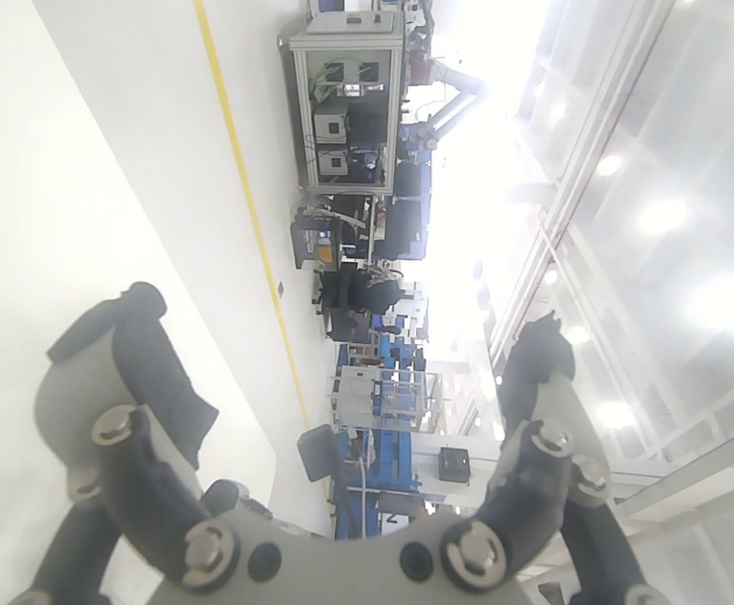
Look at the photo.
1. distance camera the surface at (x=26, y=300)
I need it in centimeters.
27.1 centimeters
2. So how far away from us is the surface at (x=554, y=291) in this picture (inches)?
243.1 inches
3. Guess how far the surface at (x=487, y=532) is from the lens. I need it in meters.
0.066 meters
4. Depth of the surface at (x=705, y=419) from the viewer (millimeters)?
3847 millimeters
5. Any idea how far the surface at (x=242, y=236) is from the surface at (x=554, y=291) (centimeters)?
563.4 centimeters
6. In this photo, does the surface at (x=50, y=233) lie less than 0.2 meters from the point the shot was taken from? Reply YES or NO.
NO
